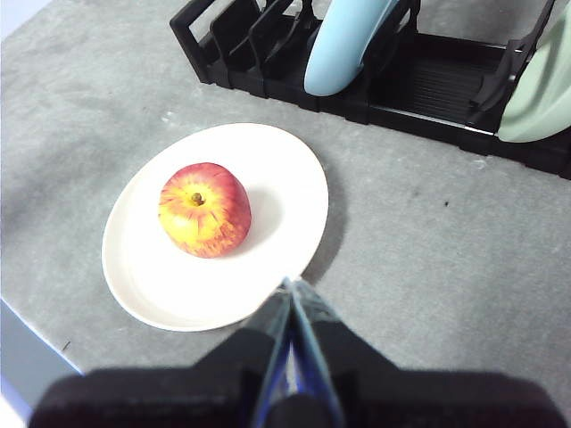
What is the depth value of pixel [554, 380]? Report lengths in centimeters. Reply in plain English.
I'd estimate 23.9 centimetres.
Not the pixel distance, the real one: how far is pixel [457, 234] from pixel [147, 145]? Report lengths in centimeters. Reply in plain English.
They're about 32.9 centimetres apart.
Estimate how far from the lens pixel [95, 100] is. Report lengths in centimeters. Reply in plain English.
Maybe 51.4 centimetres.
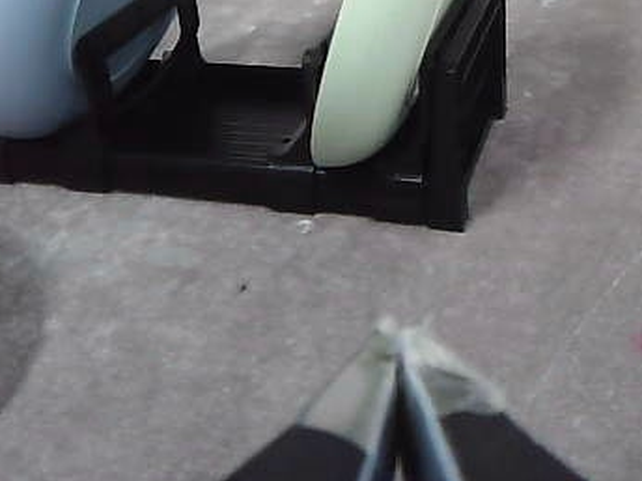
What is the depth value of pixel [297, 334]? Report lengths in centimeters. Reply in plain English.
I'd estimate 32.4 centimetres.
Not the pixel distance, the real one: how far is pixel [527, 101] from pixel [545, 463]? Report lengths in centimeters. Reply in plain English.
They're about 38.4 centimetres apart.
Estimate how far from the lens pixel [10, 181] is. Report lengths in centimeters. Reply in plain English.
Maybe 44.3 centimetres.
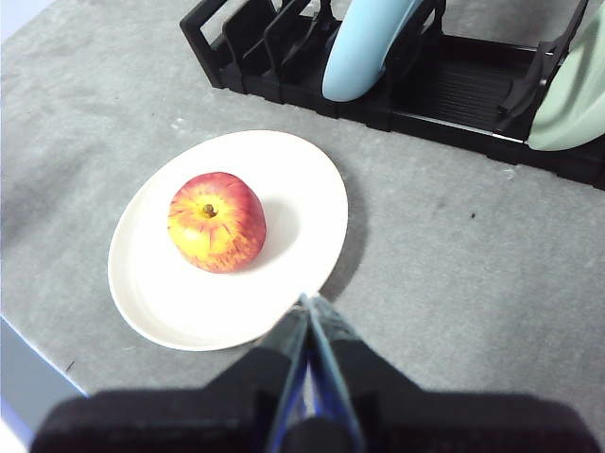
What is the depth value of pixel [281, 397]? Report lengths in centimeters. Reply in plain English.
I'd estimate 7.8 centimetres.
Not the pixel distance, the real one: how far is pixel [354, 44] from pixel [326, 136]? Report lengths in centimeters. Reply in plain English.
They're about 12.9 centimetres apart.
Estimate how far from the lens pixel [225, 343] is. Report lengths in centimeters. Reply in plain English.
Maybe 29.0 centimetres.
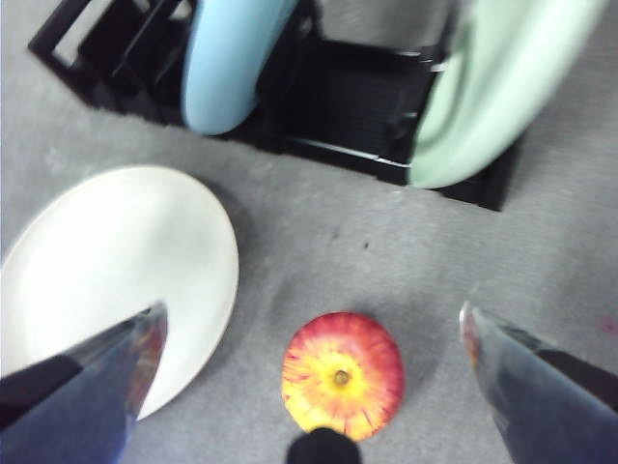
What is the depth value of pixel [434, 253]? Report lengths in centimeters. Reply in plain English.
I'd estimate 30.6 centimetres.
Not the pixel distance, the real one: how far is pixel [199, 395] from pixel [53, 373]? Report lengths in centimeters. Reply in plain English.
They're about 23.1 centimetres apart.
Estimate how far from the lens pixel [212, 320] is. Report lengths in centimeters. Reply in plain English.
Maybe 30.4 centimetres.
